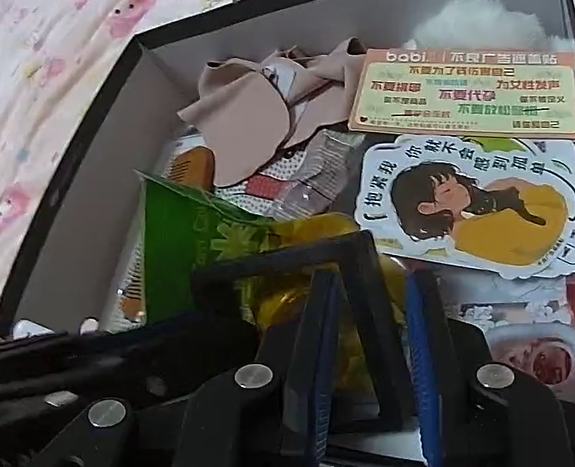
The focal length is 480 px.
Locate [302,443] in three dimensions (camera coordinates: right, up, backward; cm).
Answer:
(0.1, -3.3, -7.2)

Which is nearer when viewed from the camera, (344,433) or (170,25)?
(344,433)

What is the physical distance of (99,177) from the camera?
314 millimetres

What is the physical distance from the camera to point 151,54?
13.34 inches

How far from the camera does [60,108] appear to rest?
552mm

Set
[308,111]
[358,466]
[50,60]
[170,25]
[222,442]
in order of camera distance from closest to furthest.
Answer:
[222,442] → [358,466] → [308,111] → [170,25] → [50,60]

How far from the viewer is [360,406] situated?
0.13m

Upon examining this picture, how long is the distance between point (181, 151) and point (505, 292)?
0.25 meters

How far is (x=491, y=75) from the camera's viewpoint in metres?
0.20

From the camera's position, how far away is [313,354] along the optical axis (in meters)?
0.09

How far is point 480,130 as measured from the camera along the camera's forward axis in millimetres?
194

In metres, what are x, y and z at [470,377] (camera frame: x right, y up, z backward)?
(0.031, -0.026, -0.079)

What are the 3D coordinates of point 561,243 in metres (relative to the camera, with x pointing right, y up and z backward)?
(0.101, -0.007, -0.162)

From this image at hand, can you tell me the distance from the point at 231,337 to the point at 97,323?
19.8cm

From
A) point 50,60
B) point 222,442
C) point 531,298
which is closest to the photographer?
point 222,442

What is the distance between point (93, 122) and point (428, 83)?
0.729ft

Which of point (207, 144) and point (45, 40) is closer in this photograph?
point (207, 144)

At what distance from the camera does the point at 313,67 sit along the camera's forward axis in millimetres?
273

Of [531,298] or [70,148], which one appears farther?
[70,148]

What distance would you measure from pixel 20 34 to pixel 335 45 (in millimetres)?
863

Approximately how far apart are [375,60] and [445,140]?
0.06 meters

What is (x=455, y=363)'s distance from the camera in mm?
84

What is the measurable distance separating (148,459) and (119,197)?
279 mm
